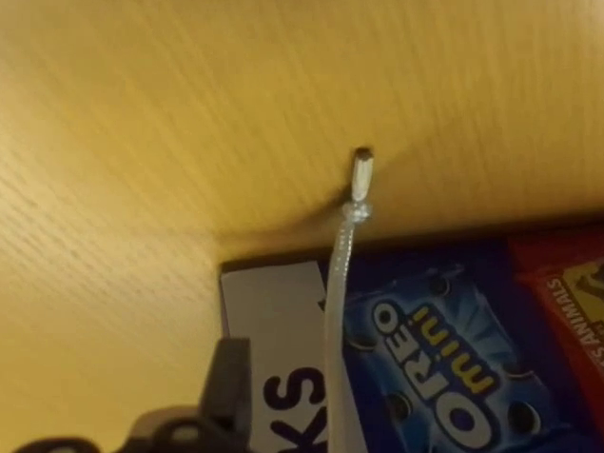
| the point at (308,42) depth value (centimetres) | 21.1 |
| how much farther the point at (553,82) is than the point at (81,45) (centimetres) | 4.2 |
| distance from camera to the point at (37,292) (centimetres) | 28.3 |
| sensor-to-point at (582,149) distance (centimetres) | 27.1 |
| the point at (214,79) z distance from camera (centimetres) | 21.5 |
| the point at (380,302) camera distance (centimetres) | 28.6 |
